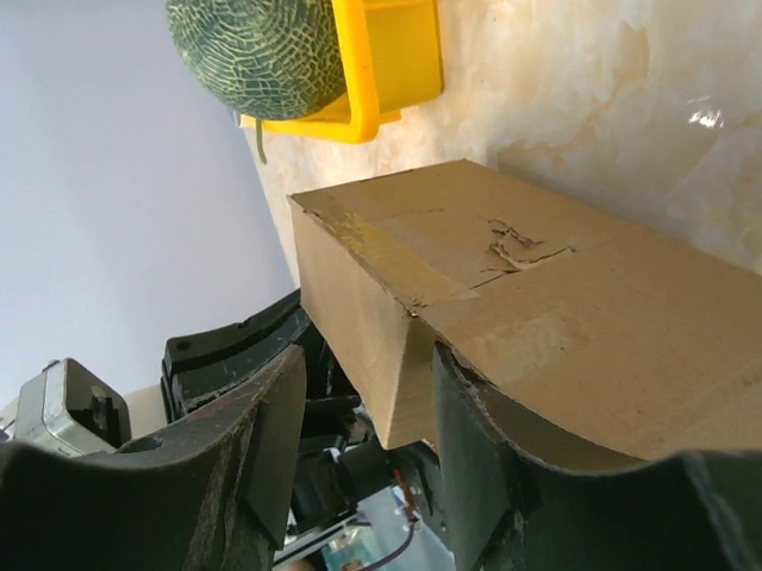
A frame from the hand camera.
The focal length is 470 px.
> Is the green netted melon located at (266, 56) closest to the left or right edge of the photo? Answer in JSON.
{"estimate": "left"}
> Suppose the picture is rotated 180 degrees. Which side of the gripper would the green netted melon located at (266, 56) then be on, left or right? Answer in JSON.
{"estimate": "right"}
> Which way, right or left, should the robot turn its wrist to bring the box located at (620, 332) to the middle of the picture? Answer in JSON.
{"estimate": "right"}
